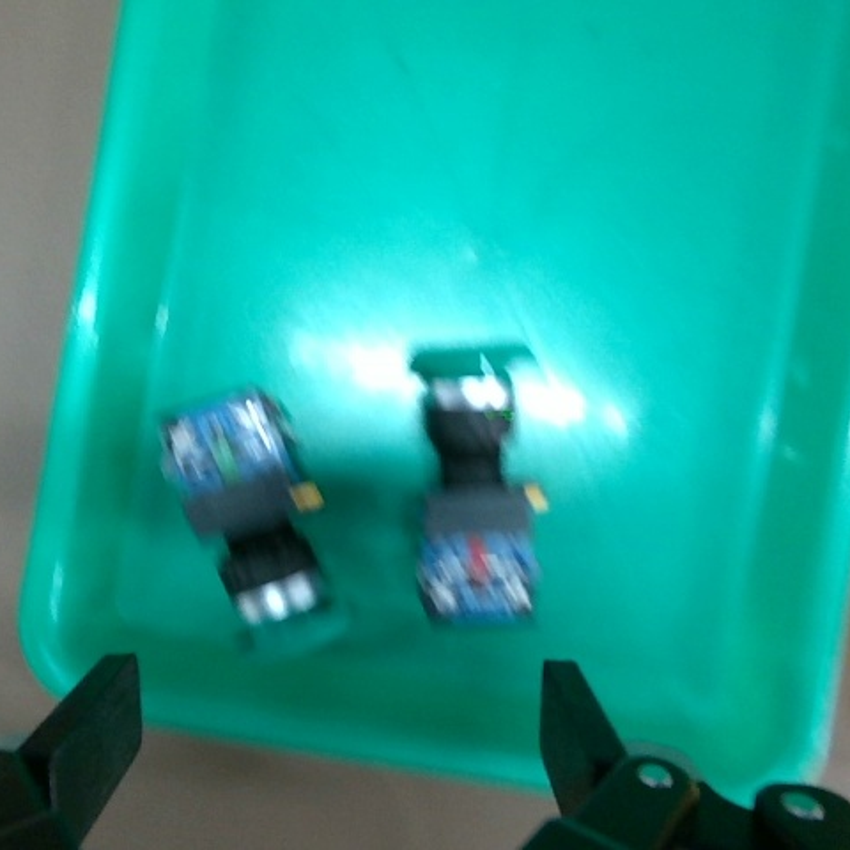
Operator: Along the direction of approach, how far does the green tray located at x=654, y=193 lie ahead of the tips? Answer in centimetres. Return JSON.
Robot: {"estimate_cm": 8.4}
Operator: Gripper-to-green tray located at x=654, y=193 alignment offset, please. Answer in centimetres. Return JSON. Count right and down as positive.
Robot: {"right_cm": 10.1, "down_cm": -13.1}
